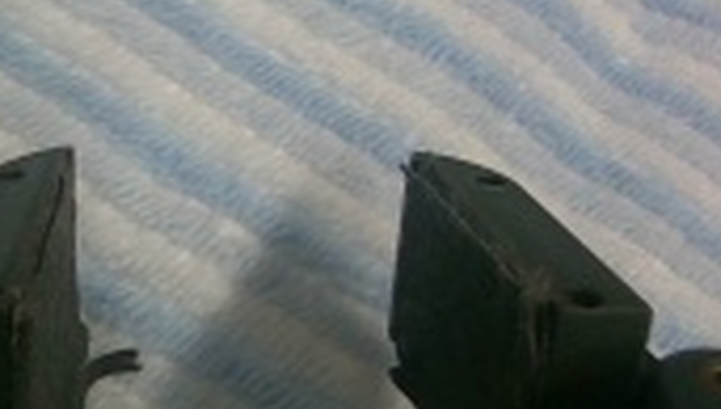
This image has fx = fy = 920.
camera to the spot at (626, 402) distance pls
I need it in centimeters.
7.9 centimeters or so.
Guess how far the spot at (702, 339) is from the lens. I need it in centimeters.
It's roughly 16.1 centimeters from the lens.
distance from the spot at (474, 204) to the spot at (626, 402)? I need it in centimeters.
About 2.3 centimeters, straight-line.
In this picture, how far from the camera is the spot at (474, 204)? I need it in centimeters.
It's about 9.3 centimeters away.
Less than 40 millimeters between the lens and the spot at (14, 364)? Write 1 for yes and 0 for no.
0
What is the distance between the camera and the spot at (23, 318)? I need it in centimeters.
Estimated at 7.0 centimeters.
